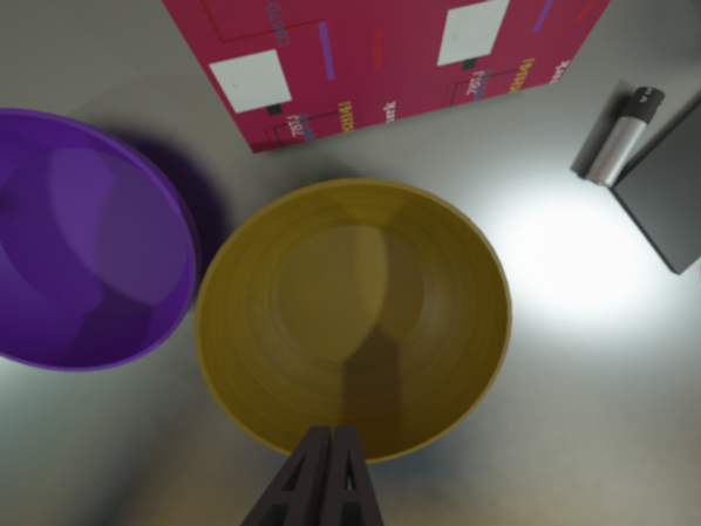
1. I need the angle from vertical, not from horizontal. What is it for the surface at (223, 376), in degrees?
9
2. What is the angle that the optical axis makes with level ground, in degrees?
73
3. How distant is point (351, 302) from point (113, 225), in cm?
13
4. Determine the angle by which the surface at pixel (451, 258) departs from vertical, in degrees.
33
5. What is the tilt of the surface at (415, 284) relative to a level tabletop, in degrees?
0
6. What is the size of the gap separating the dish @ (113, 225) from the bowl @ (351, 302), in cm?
1
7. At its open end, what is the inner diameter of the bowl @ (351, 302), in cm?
14
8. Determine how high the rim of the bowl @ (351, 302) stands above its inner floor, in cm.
5
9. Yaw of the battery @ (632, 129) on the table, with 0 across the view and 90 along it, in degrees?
67
